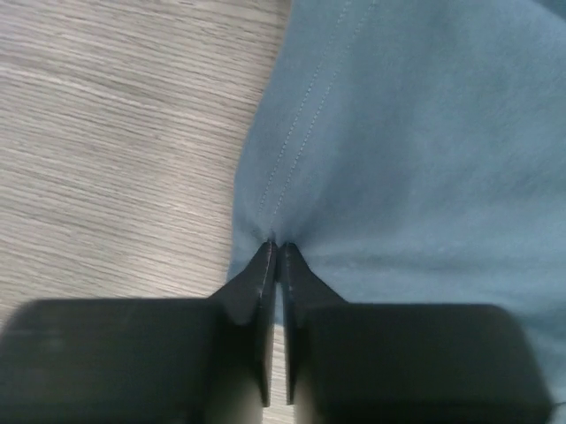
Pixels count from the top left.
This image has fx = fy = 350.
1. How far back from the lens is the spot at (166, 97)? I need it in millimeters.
133
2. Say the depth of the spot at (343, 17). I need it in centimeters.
12
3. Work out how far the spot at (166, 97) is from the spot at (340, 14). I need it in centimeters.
7
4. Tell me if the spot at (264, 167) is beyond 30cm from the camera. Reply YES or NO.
NO.
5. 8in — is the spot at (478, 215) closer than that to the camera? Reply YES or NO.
YES.
